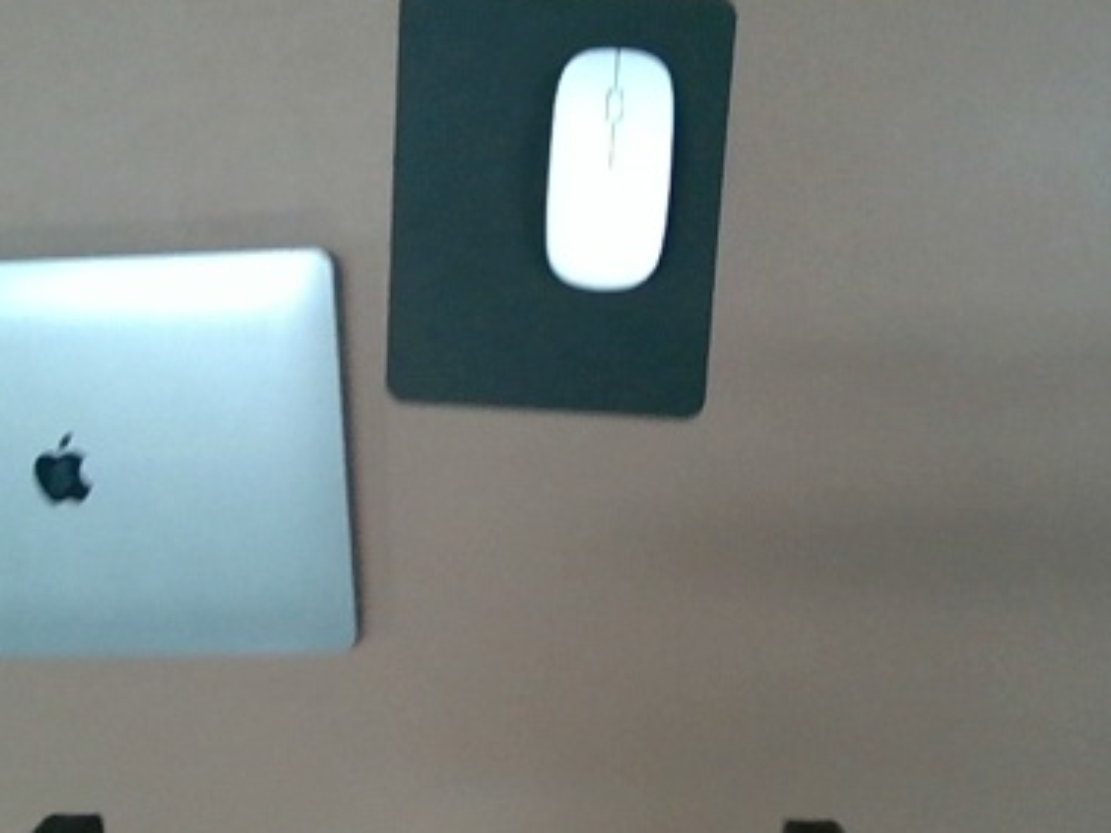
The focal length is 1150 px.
width of the white mouse in scene:
5.9 cm.
physical length of the white mouse:
11.7 cm.
the shut silver laptop at (66, 450)–the white mouse at (610, 166) distance:
31.5 cm.
